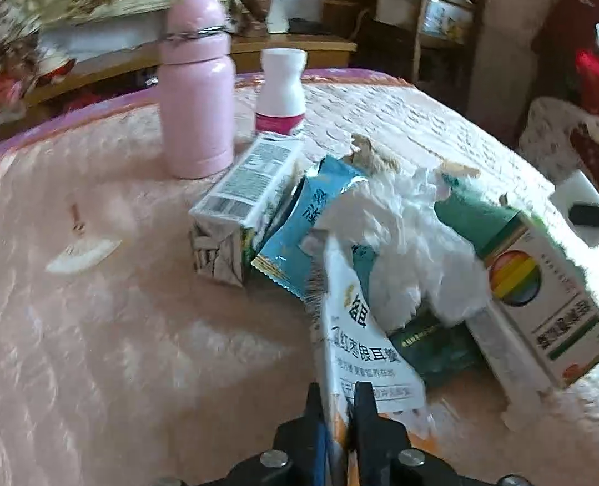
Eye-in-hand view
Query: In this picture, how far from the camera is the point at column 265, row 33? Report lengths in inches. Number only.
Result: 49.3
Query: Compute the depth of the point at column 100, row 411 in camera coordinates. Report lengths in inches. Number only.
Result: 5.7
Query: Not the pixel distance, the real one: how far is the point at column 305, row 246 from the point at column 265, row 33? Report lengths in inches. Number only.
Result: 55.2
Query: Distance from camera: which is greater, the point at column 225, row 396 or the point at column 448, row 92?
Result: point at column 448, row 92
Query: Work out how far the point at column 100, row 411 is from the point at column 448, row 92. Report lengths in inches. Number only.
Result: 65.6
